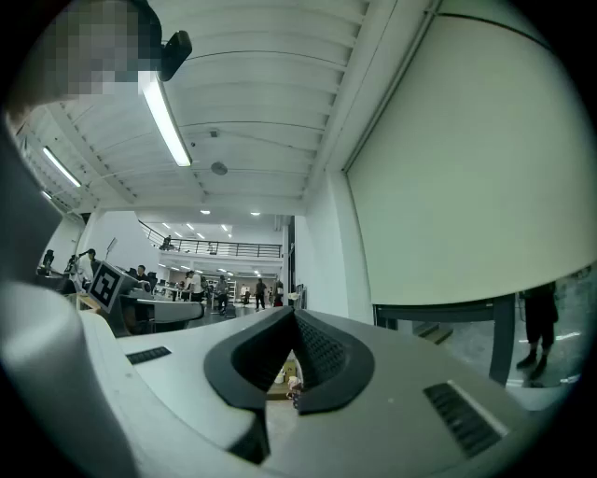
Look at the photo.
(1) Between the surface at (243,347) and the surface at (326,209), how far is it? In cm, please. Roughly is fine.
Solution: 149
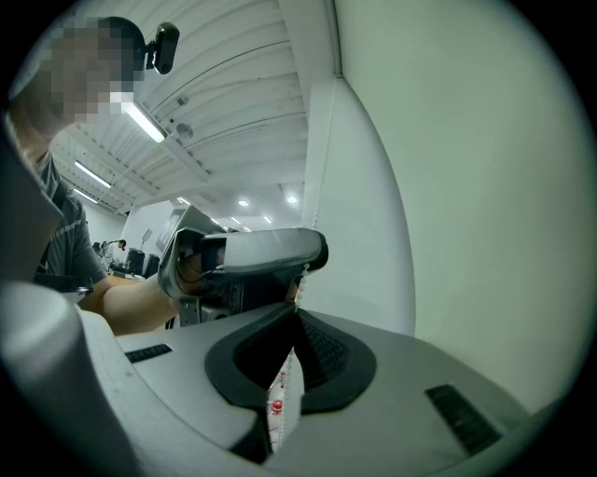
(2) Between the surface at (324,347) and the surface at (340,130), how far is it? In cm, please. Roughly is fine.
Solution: 52
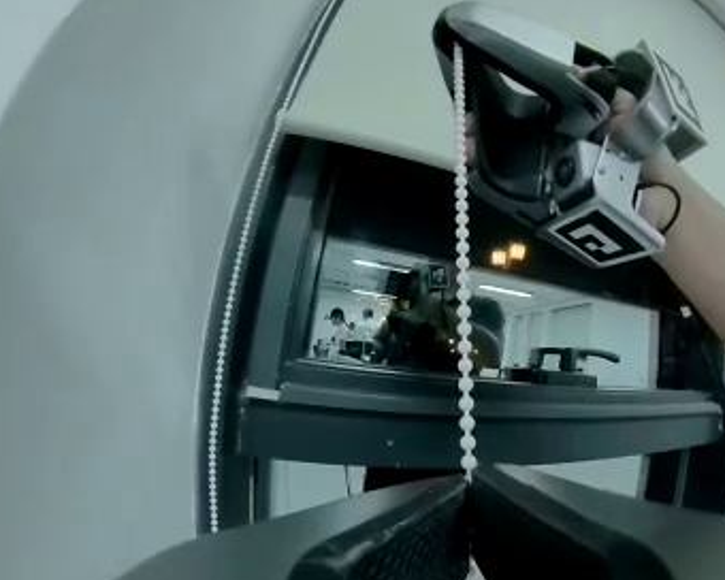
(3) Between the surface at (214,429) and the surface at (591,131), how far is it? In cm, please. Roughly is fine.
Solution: 40
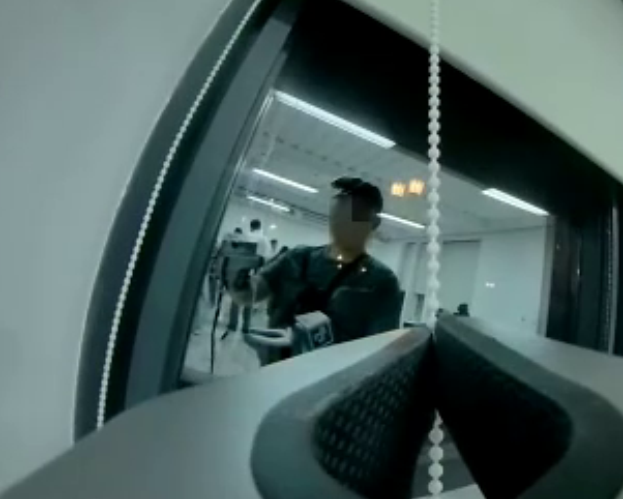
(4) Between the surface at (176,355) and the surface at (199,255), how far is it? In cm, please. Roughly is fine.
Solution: 10
